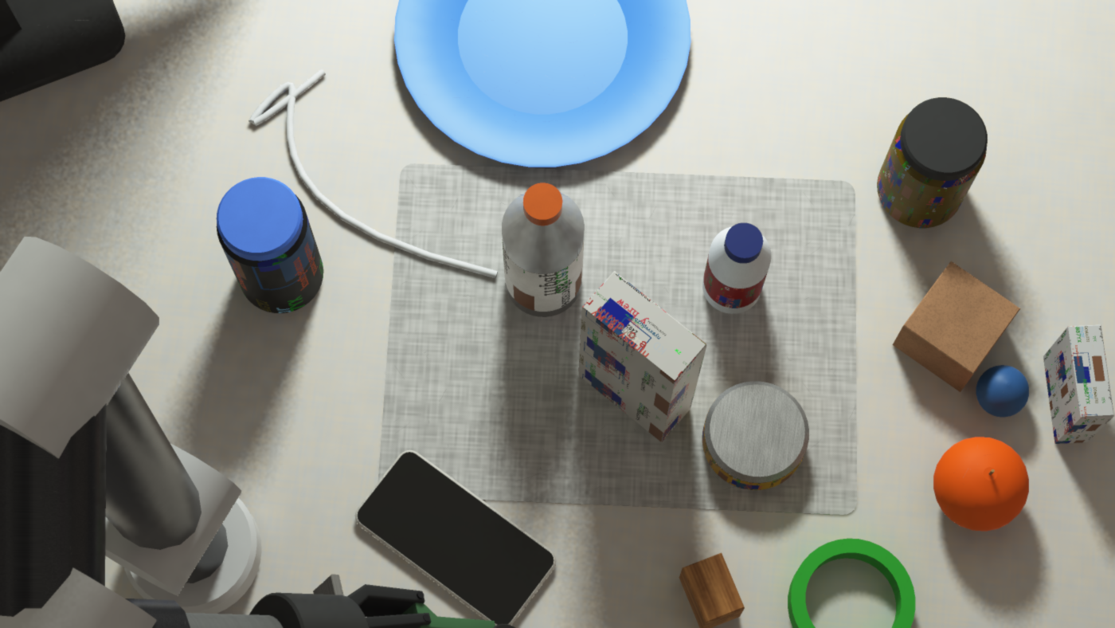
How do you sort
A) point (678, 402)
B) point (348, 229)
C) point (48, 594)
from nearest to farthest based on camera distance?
point (48, 594), point (678, 402), point (348, 229)

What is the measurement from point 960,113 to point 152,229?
0.684m

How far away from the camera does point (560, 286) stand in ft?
5.196

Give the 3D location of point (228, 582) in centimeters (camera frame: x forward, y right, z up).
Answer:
(154.5, -26.0, -21.1)

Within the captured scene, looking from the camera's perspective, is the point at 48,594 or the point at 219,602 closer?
the point at 48,594

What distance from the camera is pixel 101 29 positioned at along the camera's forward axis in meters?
1.722

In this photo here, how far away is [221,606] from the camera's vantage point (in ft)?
5.106

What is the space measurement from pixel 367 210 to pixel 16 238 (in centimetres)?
30.0

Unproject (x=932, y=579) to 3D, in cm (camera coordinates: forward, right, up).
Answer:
(158.3, 30.3, -21.5)

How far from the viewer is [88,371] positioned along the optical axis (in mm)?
981

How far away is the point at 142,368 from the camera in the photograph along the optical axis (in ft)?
5.368

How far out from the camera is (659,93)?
1.698 meters

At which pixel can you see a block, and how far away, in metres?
[711, 591], 1.535 metres

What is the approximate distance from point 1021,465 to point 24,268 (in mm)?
865

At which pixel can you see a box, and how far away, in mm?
(639, 356), 1459 mm

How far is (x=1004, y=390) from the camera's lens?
62.56 inches

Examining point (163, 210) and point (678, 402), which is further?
point (163, 210)

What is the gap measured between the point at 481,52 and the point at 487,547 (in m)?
0.441

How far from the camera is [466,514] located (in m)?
1.589
